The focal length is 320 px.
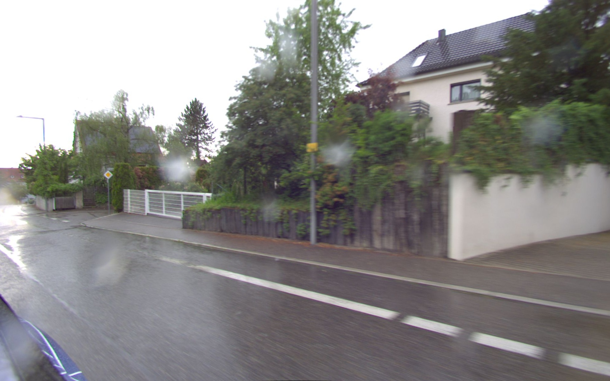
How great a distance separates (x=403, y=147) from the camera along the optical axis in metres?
6.82

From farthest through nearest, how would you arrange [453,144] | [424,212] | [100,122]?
1. [100,122]
2. [453,144]
3. [424,212]

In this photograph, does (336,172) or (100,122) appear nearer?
(336,172)

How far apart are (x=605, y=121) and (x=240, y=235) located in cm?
1084

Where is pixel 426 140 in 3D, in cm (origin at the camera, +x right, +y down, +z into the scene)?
(261, -98, 655)

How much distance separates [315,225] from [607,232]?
28.2 ft

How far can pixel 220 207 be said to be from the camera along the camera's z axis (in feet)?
37.5

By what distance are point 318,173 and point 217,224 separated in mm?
5027

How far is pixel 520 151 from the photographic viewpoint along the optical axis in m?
6.83

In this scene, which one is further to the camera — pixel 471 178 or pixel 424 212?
pixel 424 212

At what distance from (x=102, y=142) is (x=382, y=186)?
99.4ft

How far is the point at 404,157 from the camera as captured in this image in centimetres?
684

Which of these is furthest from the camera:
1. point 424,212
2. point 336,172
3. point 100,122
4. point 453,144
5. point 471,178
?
point 100,122

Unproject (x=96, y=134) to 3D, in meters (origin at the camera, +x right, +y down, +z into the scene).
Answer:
(-18.88, -4.96, 29.29)

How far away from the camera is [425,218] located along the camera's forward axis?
6.29m

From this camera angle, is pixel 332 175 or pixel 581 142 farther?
pixel 581 142

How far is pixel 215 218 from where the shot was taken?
11158mm

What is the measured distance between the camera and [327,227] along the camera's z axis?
784cm

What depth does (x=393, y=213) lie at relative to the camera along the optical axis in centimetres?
672

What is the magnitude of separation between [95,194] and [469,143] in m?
33.1

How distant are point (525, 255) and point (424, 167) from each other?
8.24 ft

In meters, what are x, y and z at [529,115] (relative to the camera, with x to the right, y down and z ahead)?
(5.19, -1.64, 7.19)

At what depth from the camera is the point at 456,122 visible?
6045 mm
